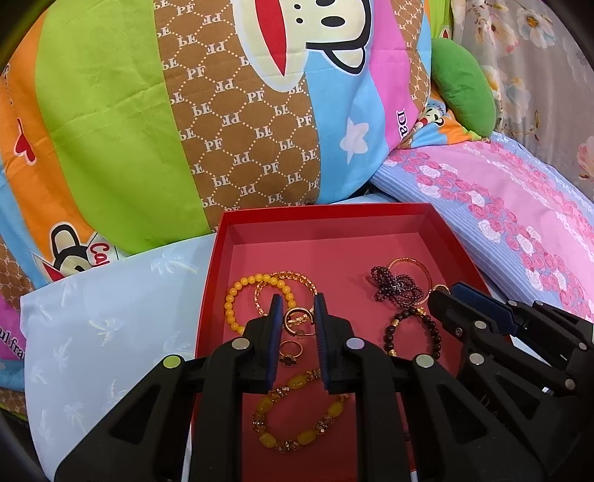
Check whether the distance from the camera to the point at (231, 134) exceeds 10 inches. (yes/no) no
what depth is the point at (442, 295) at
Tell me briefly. 4.6 inches.
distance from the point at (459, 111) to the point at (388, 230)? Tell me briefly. Close to 20.9 inches.
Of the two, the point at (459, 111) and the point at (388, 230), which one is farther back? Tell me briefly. The point at (459, 111), it's more distant.
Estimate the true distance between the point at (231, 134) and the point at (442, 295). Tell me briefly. The distance is about 8.7 inches.
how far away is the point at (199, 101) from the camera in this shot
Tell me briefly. 6.7 inches, roughly.
